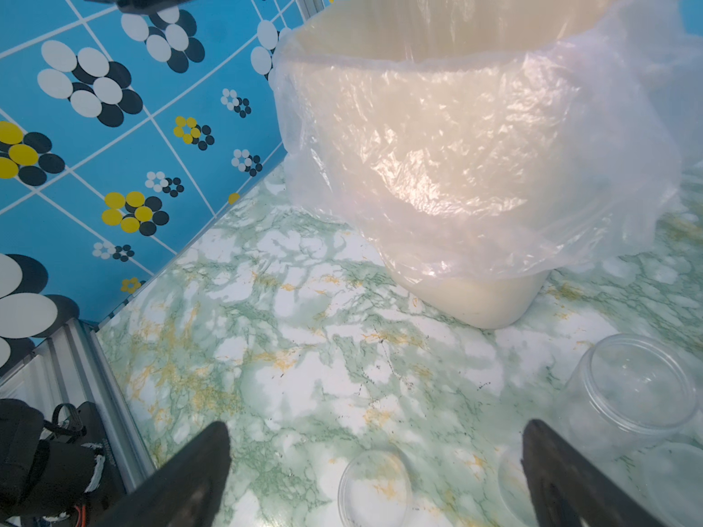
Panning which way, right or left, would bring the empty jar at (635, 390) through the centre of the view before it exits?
Right.
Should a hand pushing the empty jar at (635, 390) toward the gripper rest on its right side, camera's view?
Yes.
